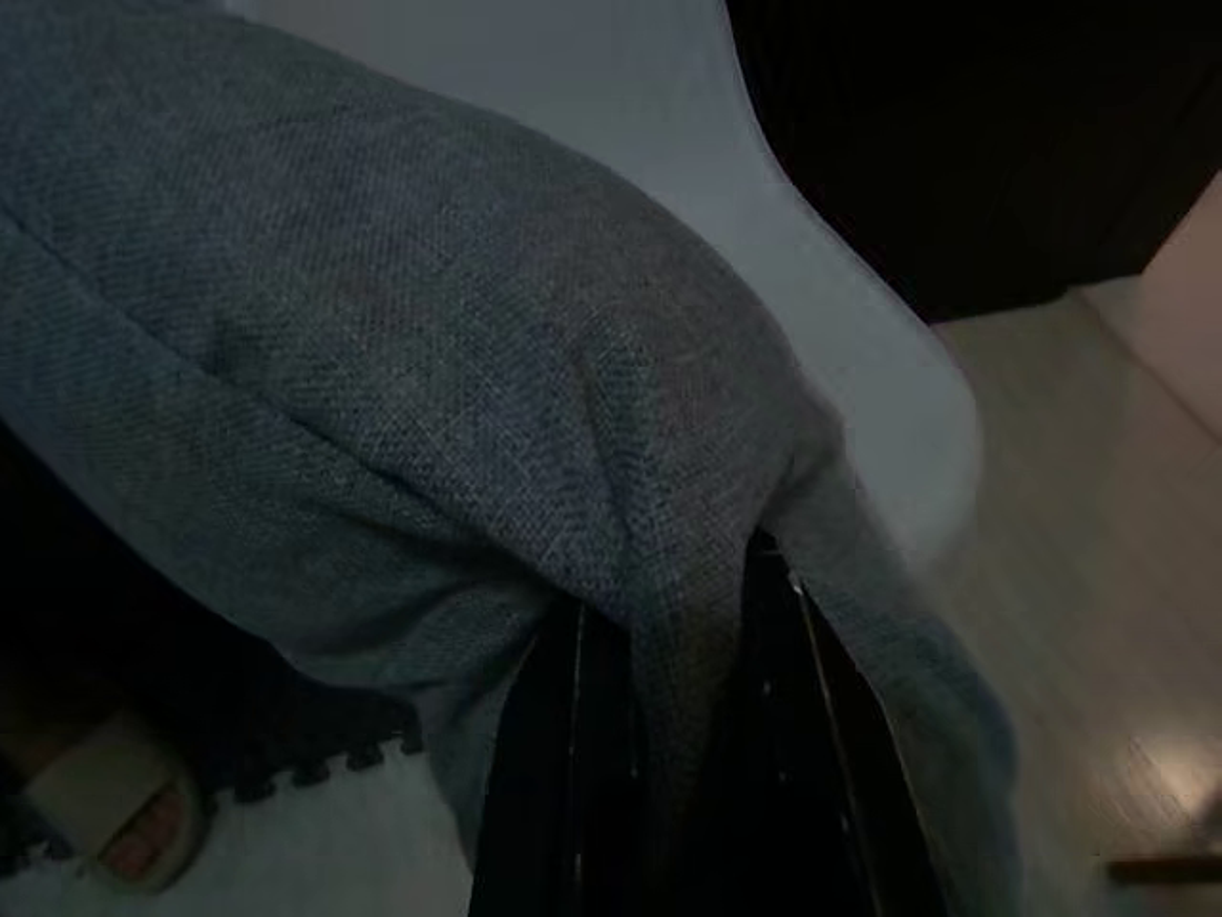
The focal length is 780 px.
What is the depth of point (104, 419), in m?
0.104
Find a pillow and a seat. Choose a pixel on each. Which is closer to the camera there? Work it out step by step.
Pillow: pixel (384, 384), depth ≈ 8.7 cm
Seat: pixel (842, 323), depth ≈ 56.7 cm
Comparison: 8.7 < 56.7
Closer: pillow
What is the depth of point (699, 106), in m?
0.604
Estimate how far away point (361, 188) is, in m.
0.101
